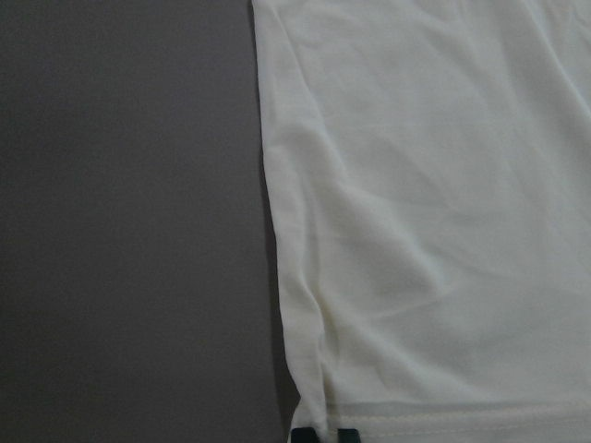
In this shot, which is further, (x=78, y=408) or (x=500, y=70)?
(x=500, y=70)

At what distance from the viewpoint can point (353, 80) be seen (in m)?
0.178

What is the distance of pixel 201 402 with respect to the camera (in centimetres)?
15.5

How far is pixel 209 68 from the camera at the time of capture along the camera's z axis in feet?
0.551

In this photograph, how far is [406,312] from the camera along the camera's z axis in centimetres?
17.1

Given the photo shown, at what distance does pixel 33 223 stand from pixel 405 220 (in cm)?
13.9

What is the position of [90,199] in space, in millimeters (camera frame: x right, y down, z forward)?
(-74, -9, 155)

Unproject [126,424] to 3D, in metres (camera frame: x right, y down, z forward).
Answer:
(-0.059, 0.070, 0.150)

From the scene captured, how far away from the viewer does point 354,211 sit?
0.172 metres

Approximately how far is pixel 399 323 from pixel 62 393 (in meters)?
0.125

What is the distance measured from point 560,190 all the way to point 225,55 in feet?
0.510

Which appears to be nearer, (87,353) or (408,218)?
(87,353)

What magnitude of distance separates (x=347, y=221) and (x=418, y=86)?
6.7 centimetres

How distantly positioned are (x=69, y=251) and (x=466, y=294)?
6.06 inches

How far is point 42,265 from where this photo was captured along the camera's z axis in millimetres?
150

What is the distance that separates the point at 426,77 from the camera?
0.604ft

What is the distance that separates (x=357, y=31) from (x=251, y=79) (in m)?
0.051

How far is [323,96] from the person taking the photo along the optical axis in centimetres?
17.5

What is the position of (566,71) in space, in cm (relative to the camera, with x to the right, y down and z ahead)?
(12.4, -7.0, 19.6)

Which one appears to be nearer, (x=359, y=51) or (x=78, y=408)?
(x=78, y=408)

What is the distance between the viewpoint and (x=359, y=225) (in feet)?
0.563
